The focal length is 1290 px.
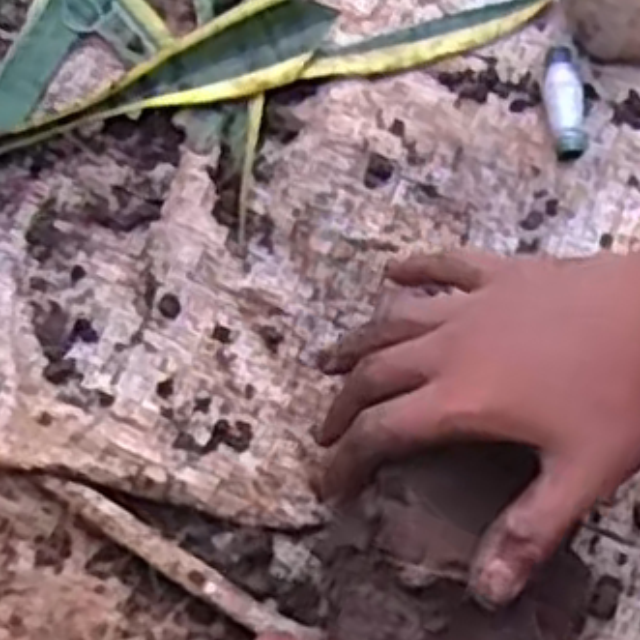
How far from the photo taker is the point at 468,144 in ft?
2.099

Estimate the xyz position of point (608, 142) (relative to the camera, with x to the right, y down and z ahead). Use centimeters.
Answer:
(14.4, -8.9, 63.8)

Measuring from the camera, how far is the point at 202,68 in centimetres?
63.9

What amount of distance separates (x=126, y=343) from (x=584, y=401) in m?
0.239

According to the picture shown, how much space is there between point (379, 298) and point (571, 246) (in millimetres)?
96

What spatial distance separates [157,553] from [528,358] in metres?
0.189

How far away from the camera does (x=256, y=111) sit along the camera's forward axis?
0.638 metres

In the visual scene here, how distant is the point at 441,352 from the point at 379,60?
22.1 centimetres

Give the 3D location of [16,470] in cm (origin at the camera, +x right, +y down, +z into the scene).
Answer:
(-13.1, 6.5, 57.1)

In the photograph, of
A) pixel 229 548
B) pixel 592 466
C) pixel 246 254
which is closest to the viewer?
pixel 592 466

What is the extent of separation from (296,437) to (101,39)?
23.7cm

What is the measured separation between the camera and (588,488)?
0.463m

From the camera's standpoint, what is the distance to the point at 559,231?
2.045 ft

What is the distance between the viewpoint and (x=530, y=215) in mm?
626

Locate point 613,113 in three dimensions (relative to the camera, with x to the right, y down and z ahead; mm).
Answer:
(149, -105, 646)

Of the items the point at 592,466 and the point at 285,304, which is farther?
the point at 285,304

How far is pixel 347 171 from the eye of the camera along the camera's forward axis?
0.630 metres

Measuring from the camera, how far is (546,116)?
0.643 meters

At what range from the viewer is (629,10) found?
2.008ft

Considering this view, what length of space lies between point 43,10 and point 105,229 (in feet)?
0.407

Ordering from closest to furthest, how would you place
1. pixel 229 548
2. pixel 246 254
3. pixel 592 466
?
1. pixel 592 466
2. pixel 229 548
3. pixel 246 254

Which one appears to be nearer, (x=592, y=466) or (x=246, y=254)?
(x=592, y=466)

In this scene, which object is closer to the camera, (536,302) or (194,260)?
(536,302)
